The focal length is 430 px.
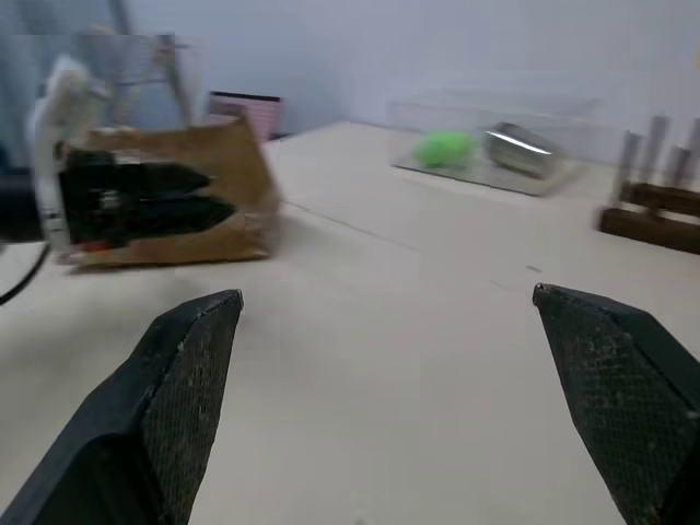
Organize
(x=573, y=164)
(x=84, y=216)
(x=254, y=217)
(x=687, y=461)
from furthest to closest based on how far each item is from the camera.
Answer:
1. (x=573, y=164)
2. (x=254, y=217)
3. (x=84, y=216)
4. (x=687, y=461)

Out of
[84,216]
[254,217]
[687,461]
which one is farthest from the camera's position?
[254,217]

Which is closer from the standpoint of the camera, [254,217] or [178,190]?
[178,190]

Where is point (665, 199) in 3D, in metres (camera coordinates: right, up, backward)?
(0.291, 0.057, -0.383)

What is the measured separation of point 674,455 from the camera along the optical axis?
0.06 meters

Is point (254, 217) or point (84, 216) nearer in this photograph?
point (84, 216)

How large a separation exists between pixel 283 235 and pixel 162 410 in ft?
1.26

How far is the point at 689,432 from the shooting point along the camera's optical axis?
0.06m

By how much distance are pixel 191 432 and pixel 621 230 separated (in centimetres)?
44.0

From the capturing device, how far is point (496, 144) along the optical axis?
0.54 meters

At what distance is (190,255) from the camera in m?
0.40

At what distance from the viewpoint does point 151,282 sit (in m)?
0.38

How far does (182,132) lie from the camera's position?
15.60 inches

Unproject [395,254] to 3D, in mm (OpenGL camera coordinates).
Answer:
(47, 8, -390)

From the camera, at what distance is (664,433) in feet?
0.20

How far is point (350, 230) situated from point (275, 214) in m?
0.08

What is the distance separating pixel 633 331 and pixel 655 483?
0.074 ft

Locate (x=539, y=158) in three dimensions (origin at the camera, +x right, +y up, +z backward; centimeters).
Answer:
(23.8, 12.7, -51.6)

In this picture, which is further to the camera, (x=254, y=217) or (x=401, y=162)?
(x=401, y=162)

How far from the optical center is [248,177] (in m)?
0.40

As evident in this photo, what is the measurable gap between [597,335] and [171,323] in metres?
0.08

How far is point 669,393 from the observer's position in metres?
0.06
